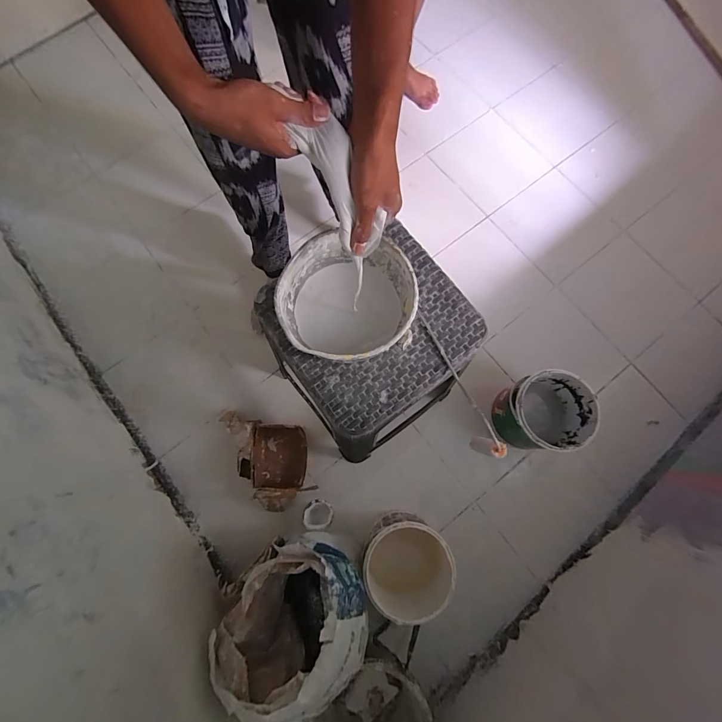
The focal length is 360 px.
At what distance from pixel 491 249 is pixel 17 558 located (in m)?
1.248

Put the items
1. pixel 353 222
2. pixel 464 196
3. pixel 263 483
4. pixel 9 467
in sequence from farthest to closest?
pixel 464 196
pixel 263 483
pixel 9 467
pixel 353 222

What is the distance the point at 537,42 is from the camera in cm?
156.5

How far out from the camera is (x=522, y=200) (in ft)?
3.825

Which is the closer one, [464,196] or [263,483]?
[263,483]

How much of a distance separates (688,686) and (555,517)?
39.1 cm

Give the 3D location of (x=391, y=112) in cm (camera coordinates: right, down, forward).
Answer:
(3.0, -24.9, 35.6)

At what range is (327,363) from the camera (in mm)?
531

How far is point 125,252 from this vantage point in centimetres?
115.8

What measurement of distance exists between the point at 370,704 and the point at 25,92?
2183 mm

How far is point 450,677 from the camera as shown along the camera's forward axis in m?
0.822

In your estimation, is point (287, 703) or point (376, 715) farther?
point (376, 715)

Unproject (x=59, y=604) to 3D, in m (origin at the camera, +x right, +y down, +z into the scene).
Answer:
(-0.409, 0.330, 0.482)

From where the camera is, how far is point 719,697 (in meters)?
0.485

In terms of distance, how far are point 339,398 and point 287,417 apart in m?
0.497

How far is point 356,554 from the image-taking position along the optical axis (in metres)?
0.859

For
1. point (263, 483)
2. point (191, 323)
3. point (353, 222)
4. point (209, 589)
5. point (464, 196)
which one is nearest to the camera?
point (353, 222)

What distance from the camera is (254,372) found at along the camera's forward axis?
40.19 inches

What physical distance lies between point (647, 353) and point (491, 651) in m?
0.884

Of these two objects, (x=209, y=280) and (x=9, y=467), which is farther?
(x=209, y=280)

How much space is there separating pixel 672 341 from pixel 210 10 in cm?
129.6

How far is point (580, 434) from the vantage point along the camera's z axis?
32.51 inches

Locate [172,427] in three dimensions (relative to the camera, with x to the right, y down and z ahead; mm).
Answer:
(-518, 183, 977)
